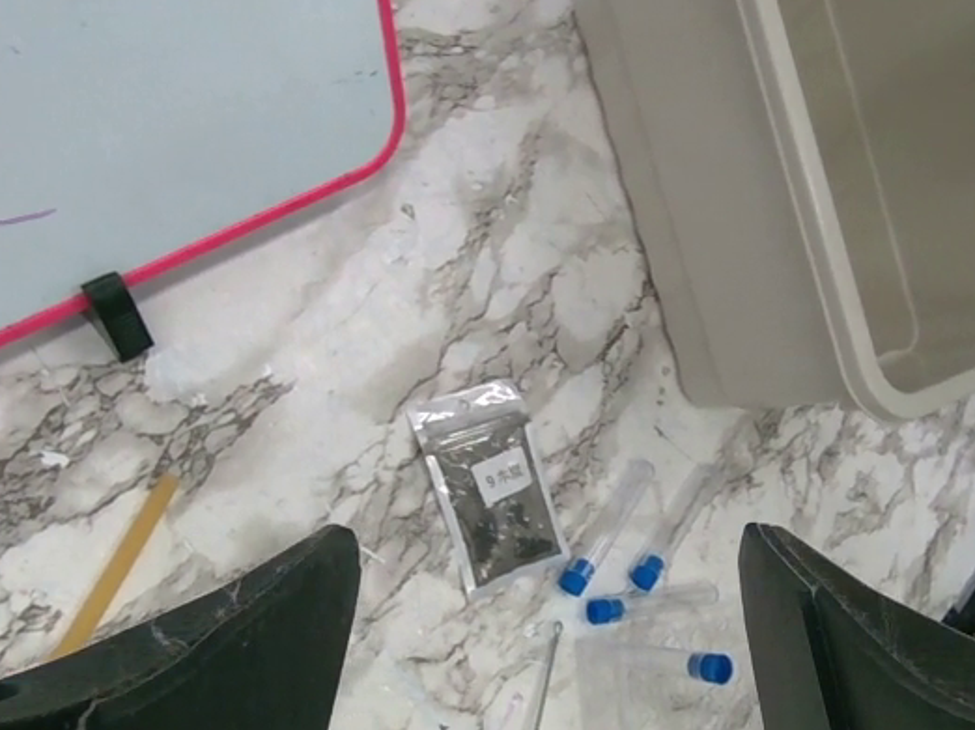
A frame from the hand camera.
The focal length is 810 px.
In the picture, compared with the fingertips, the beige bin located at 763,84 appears higher.
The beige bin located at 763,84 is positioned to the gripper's right.
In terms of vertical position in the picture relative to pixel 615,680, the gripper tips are further up.
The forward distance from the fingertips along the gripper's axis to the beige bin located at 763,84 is 24.4 centimetres.
